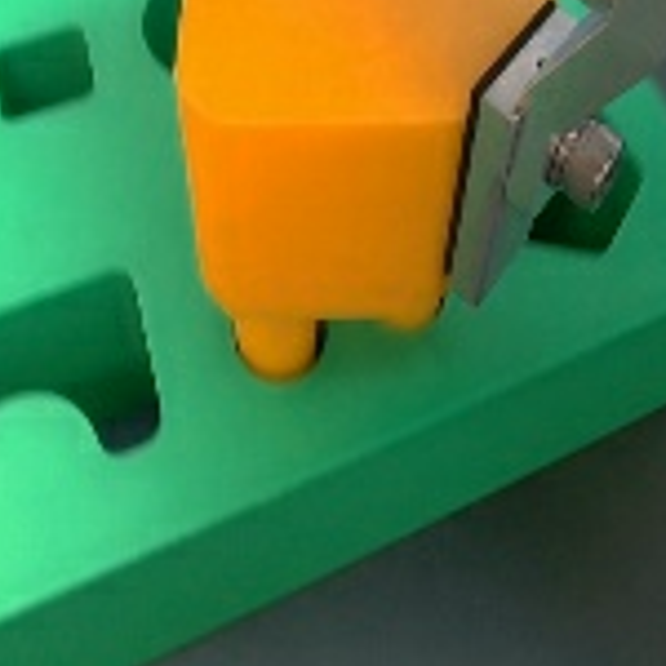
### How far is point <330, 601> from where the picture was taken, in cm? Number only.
18.6

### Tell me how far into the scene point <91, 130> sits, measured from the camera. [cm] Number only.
18.7

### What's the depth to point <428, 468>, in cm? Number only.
16.9

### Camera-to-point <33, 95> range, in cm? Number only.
21.6

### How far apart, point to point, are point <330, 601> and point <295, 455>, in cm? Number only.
5.0

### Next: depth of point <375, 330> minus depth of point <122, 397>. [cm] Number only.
-3.6

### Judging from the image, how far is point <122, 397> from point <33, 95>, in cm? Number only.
8.1

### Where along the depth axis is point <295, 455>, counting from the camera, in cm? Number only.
14.9

